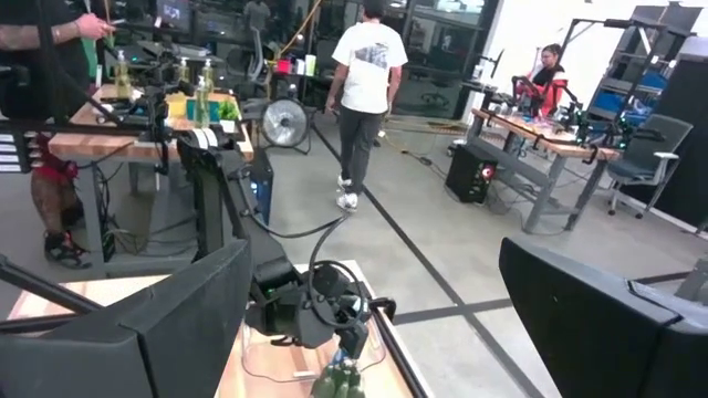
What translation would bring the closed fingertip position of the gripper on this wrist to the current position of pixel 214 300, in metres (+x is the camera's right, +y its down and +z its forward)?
(-0.041, 0.005, -0.029)

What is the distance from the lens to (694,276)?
2291 millimetres

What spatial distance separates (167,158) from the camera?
151.3 centimetres

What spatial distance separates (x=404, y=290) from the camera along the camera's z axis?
229.2 centimetres

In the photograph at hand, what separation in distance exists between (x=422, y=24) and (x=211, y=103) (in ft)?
14.451

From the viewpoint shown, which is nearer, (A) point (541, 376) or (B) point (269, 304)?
(B) point (269, 304)

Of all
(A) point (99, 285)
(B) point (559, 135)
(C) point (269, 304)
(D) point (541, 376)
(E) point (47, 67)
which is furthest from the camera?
(B) point (559, 135)

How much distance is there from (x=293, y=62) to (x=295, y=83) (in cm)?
22.2

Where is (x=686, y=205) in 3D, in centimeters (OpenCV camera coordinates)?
(380.0, 10.5, 403.8)

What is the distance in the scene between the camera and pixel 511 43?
5.202 m

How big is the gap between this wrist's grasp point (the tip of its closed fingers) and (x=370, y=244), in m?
2.601

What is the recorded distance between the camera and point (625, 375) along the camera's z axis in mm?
66

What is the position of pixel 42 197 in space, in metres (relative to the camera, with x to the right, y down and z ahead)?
(-1.585, 0.008, 1.827)

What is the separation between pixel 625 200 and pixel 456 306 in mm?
3617

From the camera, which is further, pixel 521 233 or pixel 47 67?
pixel 521 233

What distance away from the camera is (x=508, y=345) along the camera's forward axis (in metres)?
2.016

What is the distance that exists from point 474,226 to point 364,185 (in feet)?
3.684

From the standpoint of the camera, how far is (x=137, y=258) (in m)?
1.789

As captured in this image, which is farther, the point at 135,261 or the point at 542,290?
the point at 135,261

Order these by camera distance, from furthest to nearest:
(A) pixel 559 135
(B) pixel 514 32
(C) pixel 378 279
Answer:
(B) pixel 514 32
(A) pixel 559 135
(C) pixel 378 279

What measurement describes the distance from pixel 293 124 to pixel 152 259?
210.2cm

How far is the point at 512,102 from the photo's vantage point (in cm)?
396.5

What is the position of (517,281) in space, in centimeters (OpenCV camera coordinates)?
(4.6, 2.4, 9.9)

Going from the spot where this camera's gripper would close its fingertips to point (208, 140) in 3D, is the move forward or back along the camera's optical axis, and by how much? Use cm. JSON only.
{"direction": "forward", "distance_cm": 48.5}

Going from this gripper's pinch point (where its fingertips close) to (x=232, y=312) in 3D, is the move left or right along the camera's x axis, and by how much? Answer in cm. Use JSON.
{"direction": "left", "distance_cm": 4.1}

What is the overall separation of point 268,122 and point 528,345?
2846mm

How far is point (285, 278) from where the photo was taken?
0.543 m
